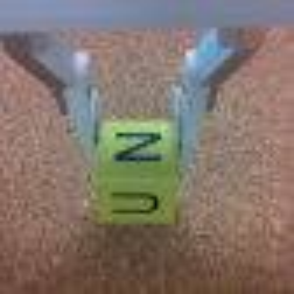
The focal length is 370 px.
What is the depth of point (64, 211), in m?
0.214
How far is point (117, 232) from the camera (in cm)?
20.6
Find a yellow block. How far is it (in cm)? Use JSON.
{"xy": [138, 180], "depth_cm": 16.8}
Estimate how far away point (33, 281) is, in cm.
18.8
